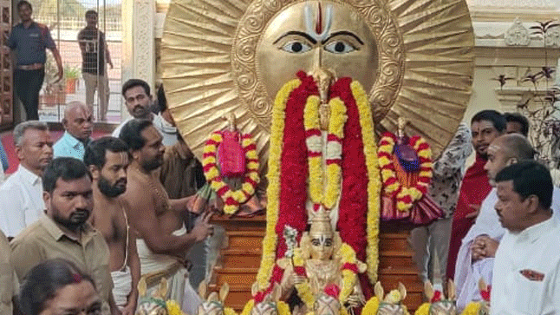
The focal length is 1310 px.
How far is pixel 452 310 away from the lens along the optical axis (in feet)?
17.2

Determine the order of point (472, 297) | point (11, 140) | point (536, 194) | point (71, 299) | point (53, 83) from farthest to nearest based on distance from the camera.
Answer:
point (53, 83) → point (11, 140) → point (472, 297) → point (536, 194) → point (71, 299)

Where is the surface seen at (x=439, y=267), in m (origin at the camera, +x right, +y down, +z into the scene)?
(1.03, 0.71, 8.44)

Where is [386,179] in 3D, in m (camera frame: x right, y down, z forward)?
(0.52, 0.11, 6.42)

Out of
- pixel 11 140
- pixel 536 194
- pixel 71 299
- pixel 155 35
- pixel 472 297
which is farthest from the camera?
pixel 11 140

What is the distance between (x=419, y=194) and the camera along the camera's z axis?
646 cm

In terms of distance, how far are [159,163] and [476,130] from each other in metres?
1.85

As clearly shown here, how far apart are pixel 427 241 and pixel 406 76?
5.22ft

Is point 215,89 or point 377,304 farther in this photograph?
point 215,89

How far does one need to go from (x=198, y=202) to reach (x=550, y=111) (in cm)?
404

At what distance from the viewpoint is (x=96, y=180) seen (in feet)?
19.8

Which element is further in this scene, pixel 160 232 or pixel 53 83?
pixel 53 83

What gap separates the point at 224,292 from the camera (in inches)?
222

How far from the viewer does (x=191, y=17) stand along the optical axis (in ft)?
22.9

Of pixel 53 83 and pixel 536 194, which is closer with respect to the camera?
pixel 536 194

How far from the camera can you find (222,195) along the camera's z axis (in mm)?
6534

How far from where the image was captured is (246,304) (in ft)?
19.6

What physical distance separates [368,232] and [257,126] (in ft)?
3.00

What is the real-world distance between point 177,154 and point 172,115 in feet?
3.53

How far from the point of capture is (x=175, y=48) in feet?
23.1

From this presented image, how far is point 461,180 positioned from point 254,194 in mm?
1933

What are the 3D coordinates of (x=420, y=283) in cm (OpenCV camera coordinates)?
(69, 62, 647)

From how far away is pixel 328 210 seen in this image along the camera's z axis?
6.31 metres
